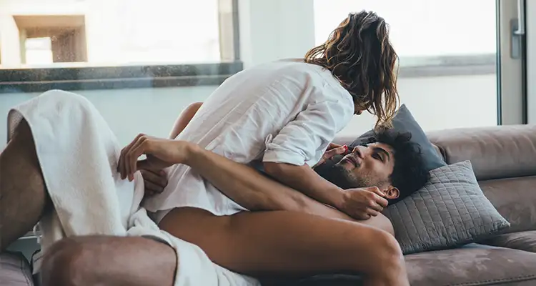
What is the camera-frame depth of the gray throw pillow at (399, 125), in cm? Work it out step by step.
Opposite edges: (401, 104), (445, 165)
Actual size parallel to the image plane ≈ 27.2 cm
Size in pixels = √((445 − 401)² + (165 − 104)²) = 75 px
Focal length ≈ 650 px
Depth = focal length × actual size / size in pixels = 650 × 27.2 / 75 = 235.7 cm
